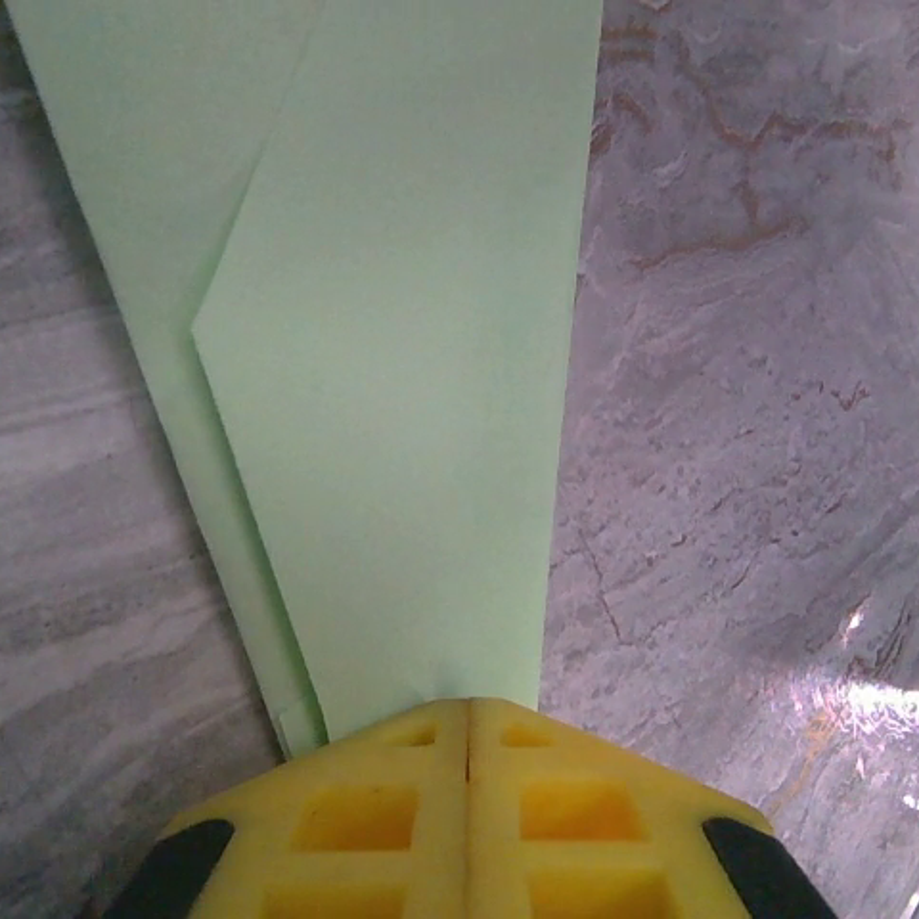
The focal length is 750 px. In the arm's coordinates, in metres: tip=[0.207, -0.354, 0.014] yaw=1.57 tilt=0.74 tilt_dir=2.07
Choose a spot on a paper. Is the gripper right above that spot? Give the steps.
Paper: pixel (385, 320)
Where the gripper would land: (451, 736)
Offset right in the picture ≈ -0.009 m
Offset up in the picture ≈ 0.052 m
Picture right, in the arm's axes = (cos(yaw), sin(yaw)) = (cos(1.57), sin(1.57)) = (0.001, 1.000)
Picture up, in the arm's axes = (-sin(yaw), cos(yaw)) = (-1.000, 0.001)
Move = offset right · picture right + offset up · picture up = -0.009 · (0.001, 1.000) + 0.052 · (-1.000, 0.001) = (-0.052, -0.009) m
Goal = tip + move = (0.207, -0.354) + (-0.052, -0.009) = (0.155, -0.363) m
Distance to move = √((-0.052)² + (-0.009)²) = 0.053 m
Lined up (within 0.02 m)? 0.053 ≥ 0.02, so no
